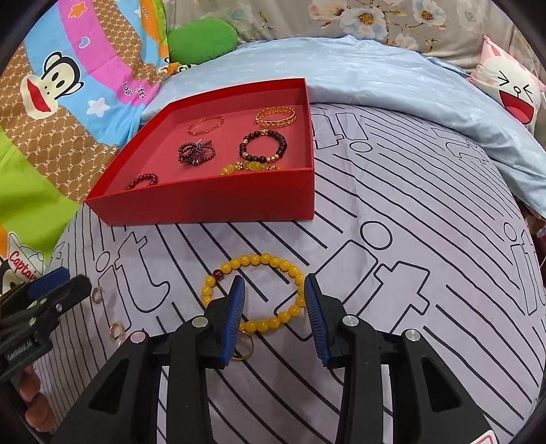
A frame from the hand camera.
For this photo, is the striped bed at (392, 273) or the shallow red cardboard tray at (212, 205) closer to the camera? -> The striped bed is closest.
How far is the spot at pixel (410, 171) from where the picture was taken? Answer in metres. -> It's 0.180 m away.
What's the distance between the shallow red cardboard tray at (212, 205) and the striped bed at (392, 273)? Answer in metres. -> Roughly 0.141 m.
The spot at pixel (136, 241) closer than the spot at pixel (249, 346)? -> No
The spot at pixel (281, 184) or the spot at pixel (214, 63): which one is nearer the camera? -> The spot at pixel (281, 184).
